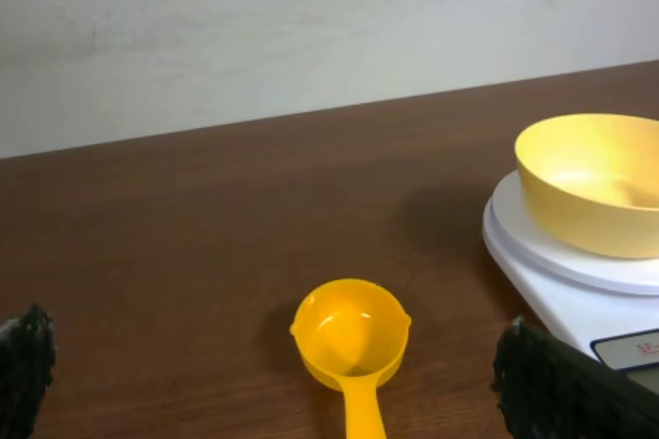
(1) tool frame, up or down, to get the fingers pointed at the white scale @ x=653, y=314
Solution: Down
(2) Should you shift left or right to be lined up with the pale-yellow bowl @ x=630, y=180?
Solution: Right
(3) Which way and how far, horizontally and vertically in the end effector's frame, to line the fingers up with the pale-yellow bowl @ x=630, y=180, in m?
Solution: Right 0.247 meters and down 0.080 meters
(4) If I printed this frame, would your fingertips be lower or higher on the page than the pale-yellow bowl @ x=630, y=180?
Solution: Lower
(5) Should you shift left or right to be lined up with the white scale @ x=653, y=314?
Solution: Right
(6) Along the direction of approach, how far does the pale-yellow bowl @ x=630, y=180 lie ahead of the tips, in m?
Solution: 0.230 meters
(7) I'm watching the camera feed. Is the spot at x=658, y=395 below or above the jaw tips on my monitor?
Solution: Below
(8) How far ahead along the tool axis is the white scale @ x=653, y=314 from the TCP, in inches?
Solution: 5.3 inches
